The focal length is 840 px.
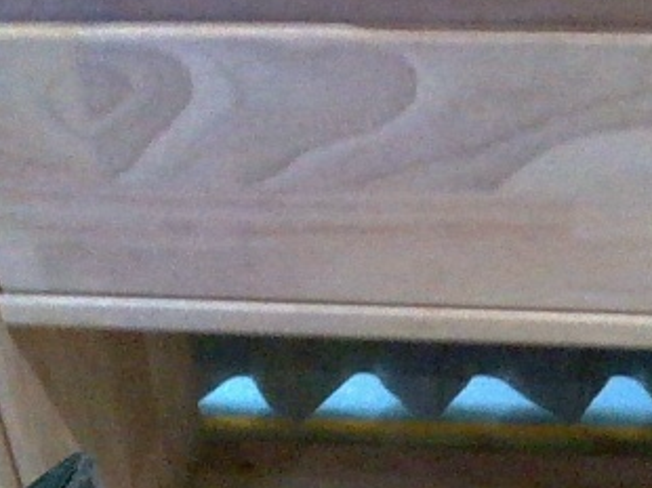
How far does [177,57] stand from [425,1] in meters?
0.106

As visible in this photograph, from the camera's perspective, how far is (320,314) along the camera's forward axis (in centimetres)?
41.5

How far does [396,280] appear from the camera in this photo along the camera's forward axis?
15.82 inches

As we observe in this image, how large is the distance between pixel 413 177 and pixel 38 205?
179mm

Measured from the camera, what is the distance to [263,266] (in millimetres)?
407

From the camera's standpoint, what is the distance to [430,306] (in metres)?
0.408

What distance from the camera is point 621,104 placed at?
34.7cm

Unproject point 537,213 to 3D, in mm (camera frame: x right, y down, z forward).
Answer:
(96, -14, 378)

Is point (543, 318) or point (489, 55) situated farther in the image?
point (543, 318)

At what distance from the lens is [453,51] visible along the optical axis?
34.3 cm

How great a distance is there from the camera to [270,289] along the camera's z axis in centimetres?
41.2

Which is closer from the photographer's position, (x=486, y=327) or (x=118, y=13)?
(x=118, y=13)

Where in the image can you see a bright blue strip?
(367,398)

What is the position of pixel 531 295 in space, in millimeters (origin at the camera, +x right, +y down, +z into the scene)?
(99, 25, 398)

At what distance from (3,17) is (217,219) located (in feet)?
0.407

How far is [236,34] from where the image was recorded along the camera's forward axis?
1.149ft

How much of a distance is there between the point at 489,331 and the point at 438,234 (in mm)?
60

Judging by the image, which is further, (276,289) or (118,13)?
(276,289)
